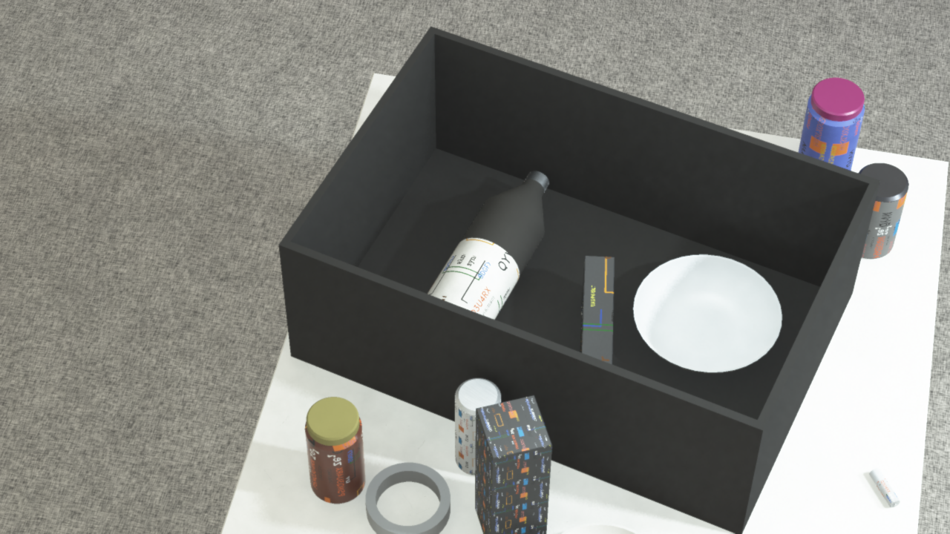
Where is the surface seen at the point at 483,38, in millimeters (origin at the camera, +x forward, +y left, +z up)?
(3833, -16, 428)

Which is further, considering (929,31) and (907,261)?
(929,31)

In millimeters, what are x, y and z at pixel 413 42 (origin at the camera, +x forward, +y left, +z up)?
(3826, 115, 421)

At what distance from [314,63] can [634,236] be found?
127.6cm

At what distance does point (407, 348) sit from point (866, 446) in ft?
1.864

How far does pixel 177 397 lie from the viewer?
10.880 feet

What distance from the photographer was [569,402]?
2.346m

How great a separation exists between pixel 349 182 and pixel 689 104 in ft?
4.471

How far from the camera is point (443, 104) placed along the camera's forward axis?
2.690 meters

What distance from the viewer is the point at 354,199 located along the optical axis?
2.533 m

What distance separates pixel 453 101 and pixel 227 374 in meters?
0.862

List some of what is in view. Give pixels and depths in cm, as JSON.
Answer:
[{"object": "battery", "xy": [885, 487], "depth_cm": 241.7}, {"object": "box", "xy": [512, 468], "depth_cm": 223.5}]

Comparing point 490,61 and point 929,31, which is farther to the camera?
point 929,31

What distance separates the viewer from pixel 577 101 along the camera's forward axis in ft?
8.421

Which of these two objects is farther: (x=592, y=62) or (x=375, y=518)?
(x=592, y=62)

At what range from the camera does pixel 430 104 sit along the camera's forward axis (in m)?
2.680

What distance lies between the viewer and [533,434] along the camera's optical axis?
7.311 ft

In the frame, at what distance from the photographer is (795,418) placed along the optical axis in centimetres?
249.4
